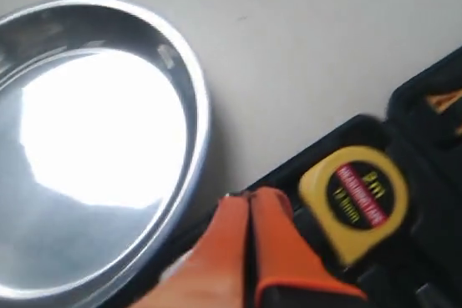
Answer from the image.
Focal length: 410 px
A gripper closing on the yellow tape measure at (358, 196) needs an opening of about 5.8cm.
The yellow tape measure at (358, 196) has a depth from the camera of 24.7cm.
